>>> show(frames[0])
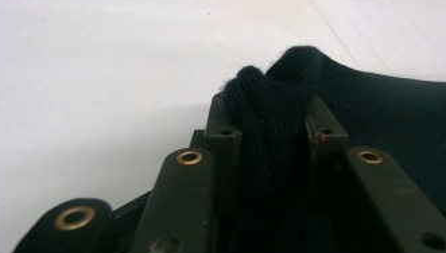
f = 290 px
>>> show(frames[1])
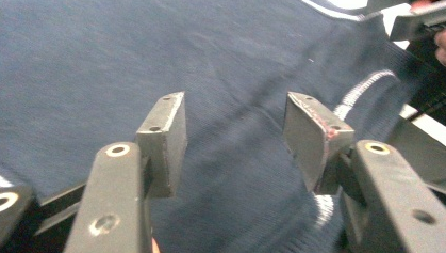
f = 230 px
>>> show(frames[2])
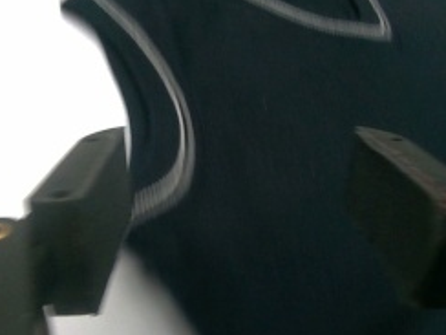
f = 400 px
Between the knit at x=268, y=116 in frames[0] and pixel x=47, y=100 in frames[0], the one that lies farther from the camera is pixel x=47, y=100 in frames[0].
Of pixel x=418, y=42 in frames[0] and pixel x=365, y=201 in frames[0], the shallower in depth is pixel x=365, y=201 in frames[0].
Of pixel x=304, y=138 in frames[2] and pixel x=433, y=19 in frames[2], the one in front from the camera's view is pixel x=304, y=138 in frames[2].
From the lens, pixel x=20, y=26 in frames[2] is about 247 millimeters away.
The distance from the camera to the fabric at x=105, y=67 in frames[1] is 191 millimeters.
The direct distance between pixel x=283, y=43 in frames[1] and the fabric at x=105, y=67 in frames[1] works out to 183 millimeters.
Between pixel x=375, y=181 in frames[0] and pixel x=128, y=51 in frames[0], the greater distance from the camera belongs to pixel x=128, y=51 in frames[0].
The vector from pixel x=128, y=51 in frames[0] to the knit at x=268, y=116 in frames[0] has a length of 125 millimeters.
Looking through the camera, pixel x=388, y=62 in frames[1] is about 260 millimeters away.
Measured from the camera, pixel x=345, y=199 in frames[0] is 73 millimeters away.
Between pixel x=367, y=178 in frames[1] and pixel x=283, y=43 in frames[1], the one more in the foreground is pixel x=367, y=178 in frames[1].
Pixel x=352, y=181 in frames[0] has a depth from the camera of 68 millimeters.
